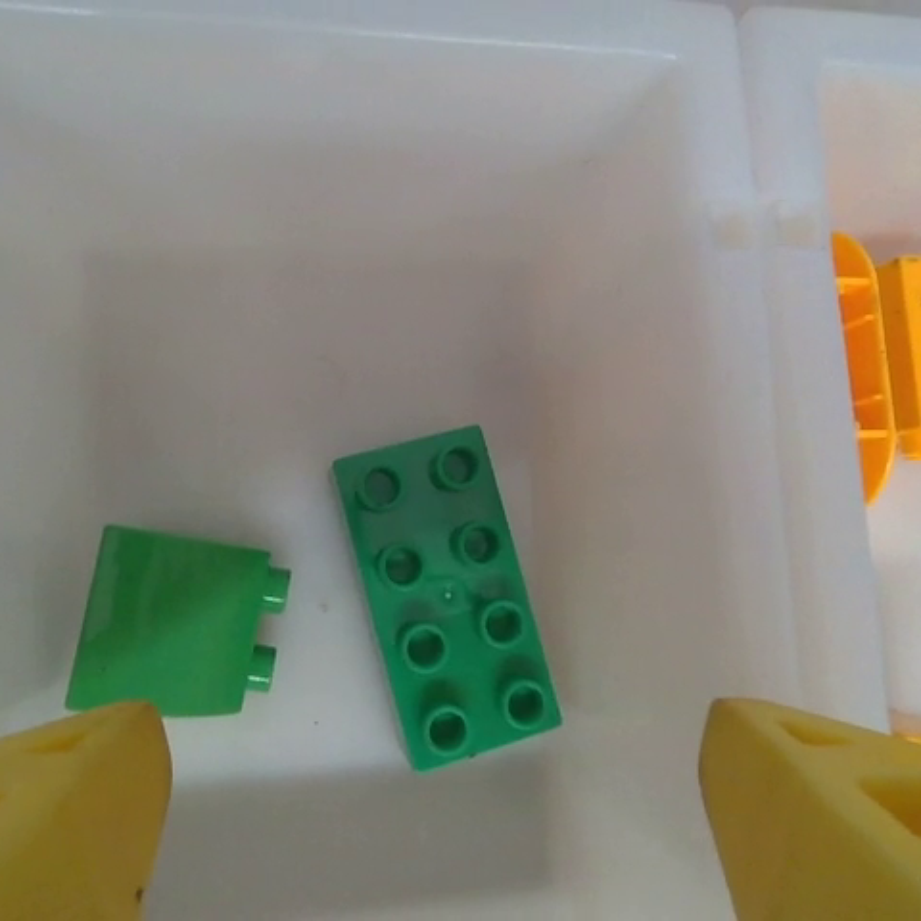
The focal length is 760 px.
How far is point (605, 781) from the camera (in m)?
0.148
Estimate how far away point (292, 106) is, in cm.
12.8
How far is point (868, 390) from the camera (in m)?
0.160
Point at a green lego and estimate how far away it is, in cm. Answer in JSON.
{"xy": [459, 641], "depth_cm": 15.0}
